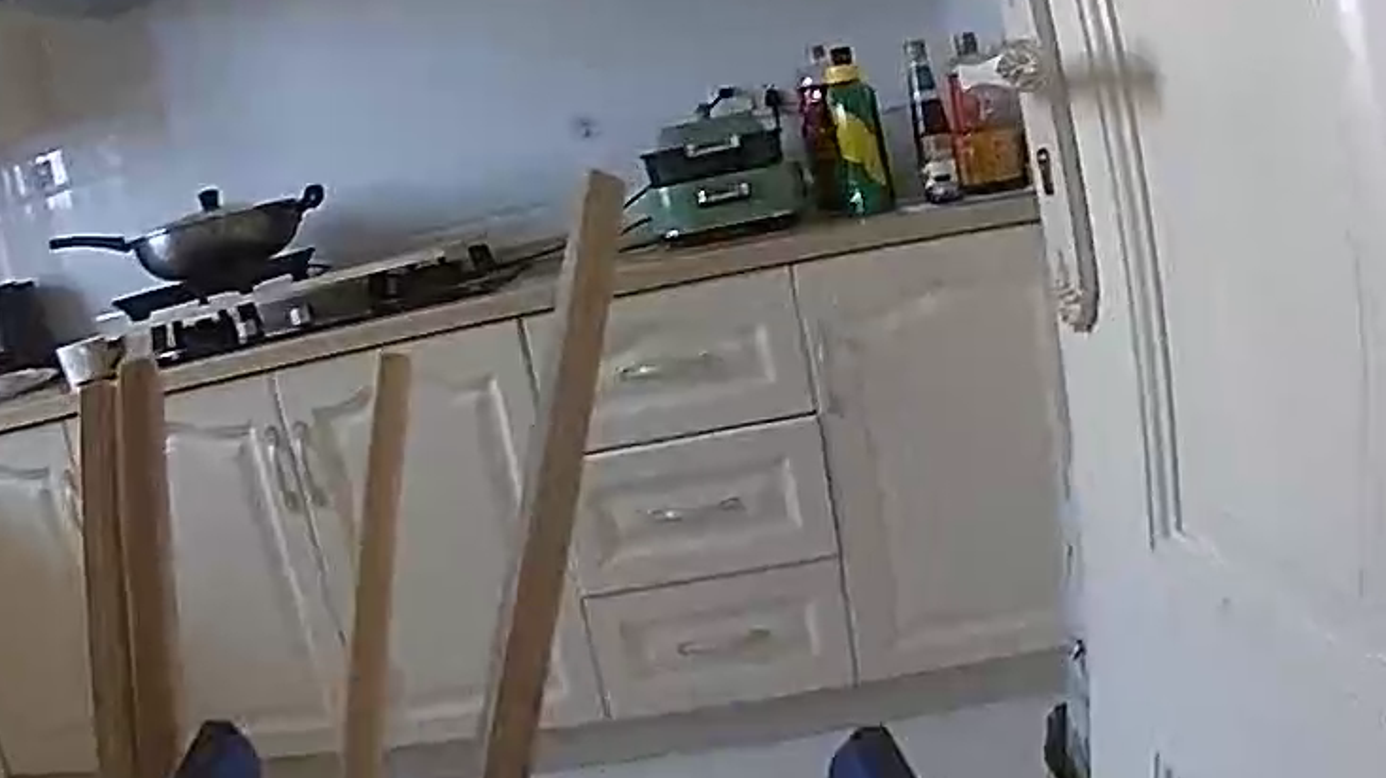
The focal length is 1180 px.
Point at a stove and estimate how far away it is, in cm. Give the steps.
Pixel: (195, 329)
Edge pixels: (148, 330), (496, 249)
Size in pixels = sqrt((496 - 148)^2 + (330 - 249)^2) = 357 px
Real size ≈ 62.9 cm
Distance from the camera = focal length * real size / size in pixels = 1180 * 62.9 / 357 = 207.9 cm
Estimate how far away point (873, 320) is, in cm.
159.2
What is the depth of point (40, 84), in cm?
217.3
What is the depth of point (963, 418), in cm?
160.6
